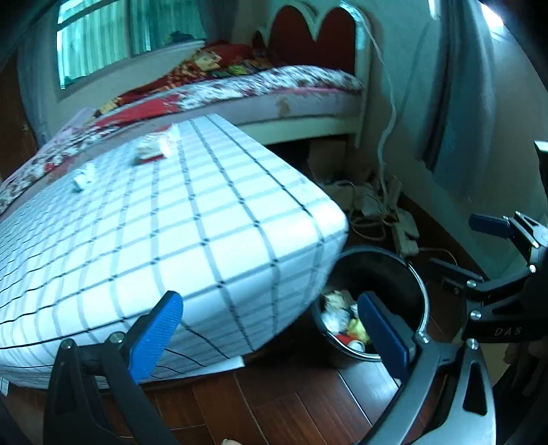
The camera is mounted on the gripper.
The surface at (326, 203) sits 7.6 inches from the camera.
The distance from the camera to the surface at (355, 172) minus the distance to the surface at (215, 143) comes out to 21.6 inches.
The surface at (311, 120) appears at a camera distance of 30.0 inches.
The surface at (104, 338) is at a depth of 5.0 inches.
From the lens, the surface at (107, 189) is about 10.6 inches away.
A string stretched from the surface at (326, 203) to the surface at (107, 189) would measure 13.3 inches.
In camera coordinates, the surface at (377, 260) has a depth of 16.2 inches.
